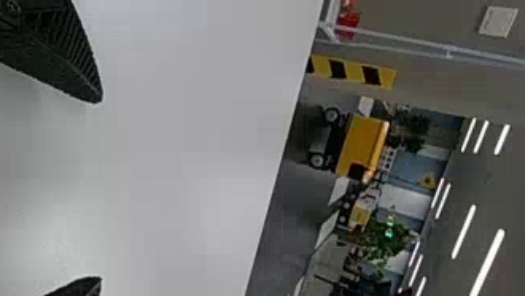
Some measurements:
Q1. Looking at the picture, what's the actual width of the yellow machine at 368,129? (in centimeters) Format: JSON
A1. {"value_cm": 41.4}

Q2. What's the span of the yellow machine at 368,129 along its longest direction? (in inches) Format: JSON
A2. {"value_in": 26.7}

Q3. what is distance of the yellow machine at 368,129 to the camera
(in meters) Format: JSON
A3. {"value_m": 3.786}

